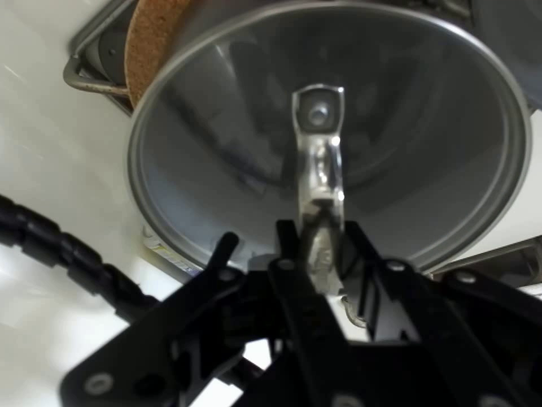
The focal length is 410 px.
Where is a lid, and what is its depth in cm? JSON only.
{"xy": [218, 153], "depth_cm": 20.1}
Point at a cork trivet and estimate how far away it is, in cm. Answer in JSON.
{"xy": [155, 18], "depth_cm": 22.0}
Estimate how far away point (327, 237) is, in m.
0.152
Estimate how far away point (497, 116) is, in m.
0.156
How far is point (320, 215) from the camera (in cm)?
15.0
